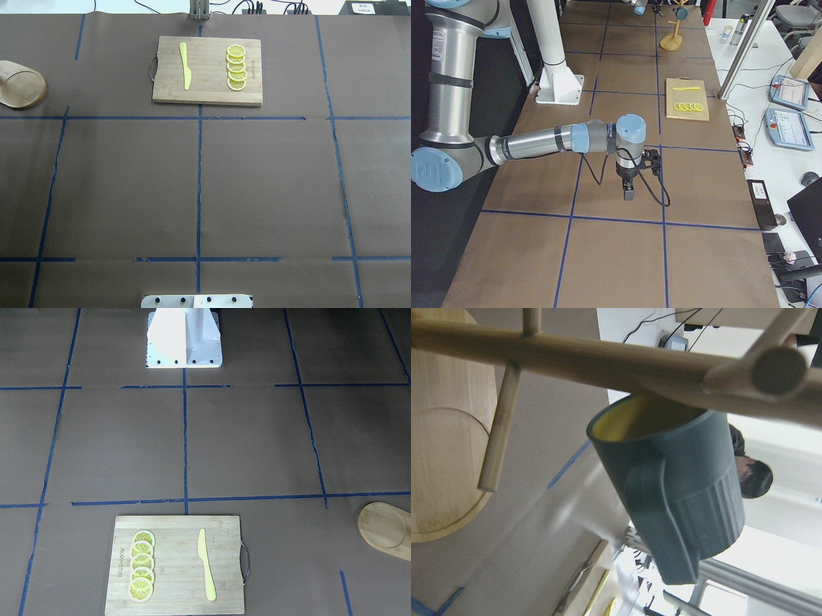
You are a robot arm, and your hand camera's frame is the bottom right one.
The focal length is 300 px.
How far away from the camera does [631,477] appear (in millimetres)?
141

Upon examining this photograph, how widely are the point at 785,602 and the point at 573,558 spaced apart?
486mm

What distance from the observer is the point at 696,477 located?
0.157 meters

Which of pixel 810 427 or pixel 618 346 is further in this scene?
pixel 618 346

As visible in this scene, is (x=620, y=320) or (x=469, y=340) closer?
(x=469, y=340)

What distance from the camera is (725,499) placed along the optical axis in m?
0.173

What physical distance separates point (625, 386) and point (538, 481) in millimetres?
298

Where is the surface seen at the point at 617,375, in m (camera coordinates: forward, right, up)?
(0.149, 0.000, 0.044)

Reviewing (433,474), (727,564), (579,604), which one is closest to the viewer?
(433,474)

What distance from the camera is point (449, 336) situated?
0.198m

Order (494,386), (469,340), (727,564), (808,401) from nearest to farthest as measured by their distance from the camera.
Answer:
1. (808,401)
2. (469,340)
3. (494,386)
4. (727,564)

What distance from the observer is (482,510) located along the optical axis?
34.3cm

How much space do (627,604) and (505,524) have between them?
77.4 cm

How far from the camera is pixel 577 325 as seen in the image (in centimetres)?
40.1

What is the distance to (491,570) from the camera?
38.3cm

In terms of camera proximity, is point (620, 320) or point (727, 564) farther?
point (727, 564)

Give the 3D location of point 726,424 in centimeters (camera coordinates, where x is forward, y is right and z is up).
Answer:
(16.1, 5.9, 2.1)

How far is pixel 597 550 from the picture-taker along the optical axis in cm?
65.9

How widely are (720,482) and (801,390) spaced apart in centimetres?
6.6

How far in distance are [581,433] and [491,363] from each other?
11.55 inches

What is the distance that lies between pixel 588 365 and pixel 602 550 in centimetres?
56.4

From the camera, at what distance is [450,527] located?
299mm

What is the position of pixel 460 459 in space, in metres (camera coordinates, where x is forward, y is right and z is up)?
(0.290, -0.151, 0.004)
